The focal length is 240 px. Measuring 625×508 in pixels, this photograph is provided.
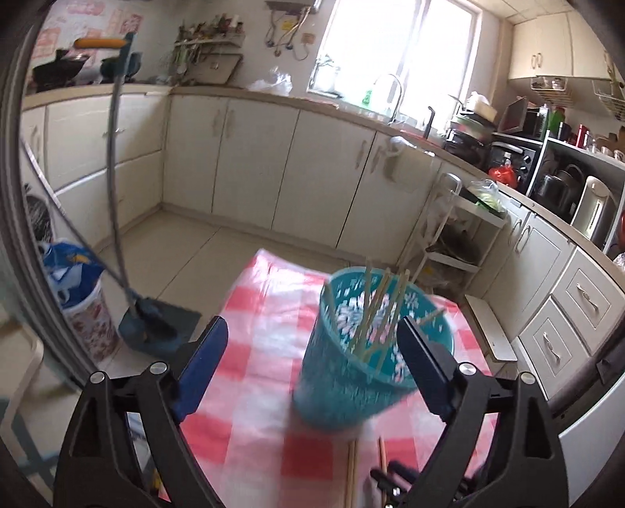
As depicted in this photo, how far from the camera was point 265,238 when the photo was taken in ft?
4.380

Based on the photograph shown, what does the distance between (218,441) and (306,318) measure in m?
0.228

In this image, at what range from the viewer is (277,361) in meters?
0.286

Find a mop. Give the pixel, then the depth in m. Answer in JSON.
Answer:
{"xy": [152, 317], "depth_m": 0.583}

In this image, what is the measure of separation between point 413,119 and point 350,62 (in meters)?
0.592

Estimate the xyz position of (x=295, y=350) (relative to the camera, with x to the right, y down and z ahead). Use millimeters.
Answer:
(-21, 131, 310)

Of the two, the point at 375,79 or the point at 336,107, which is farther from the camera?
the point at 375,79

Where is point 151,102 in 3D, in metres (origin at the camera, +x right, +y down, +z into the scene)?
(-0.779, -0.742, 0.810)

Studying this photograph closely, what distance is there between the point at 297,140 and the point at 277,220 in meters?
0.433

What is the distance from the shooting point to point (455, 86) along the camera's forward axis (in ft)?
3.941

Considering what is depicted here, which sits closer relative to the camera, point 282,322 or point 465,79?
point 282,322

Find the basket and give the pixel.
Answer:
(352, 352)

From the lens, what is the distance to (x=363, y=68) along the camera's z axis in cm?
125.8

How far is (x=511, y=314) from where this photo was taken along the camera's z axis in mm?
738

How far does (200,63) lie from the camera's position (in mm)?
1113

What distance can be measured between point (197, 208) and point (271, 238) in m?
0.474

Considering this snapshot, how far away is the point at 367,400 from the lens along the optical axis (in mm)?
153

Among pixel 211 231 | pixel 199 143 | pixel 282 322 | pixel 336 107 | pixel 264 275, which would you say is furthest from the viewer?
pixel 211 231

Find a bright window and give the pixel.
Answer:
[395,43]

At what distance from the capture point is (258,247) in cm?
125.9
